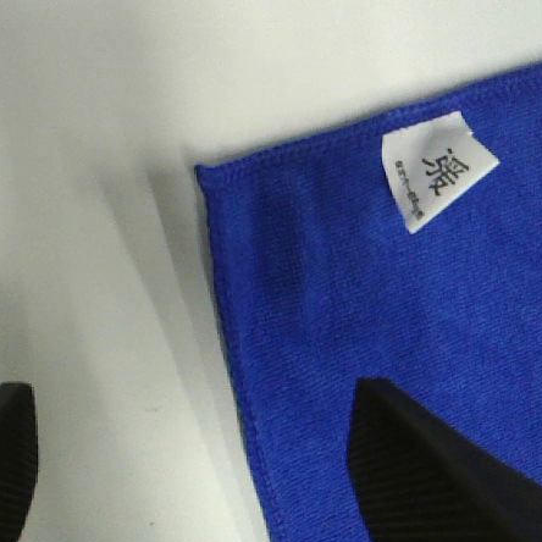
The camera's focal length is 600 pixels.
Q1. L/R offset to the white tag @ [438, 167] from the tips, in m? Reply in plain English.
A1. With respect to the gripper tips, the lateral displacement of the white tag @ [438, 167] is 0.066 meters right.

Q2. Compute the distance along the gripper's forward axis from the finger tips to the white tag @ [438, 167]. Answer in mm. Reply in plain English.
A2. Depth-wise, along the approach, the white tag @ [438, 167] lies in front of the fingers by 55 millimeters.

